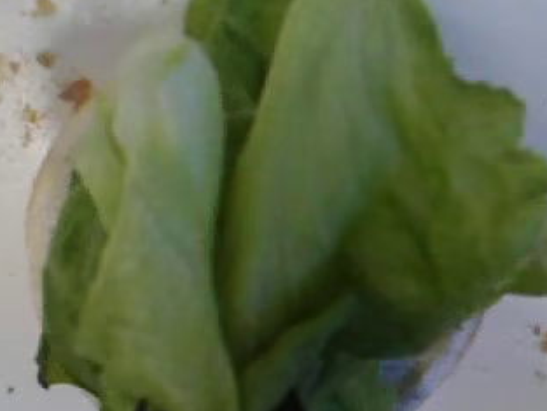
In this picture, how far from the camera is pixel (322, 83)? 10.7 centimetres
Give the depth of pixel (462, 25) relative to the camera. 15.7 centimetres
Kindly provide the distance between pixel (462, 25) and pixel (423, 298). 6.8 centimetres
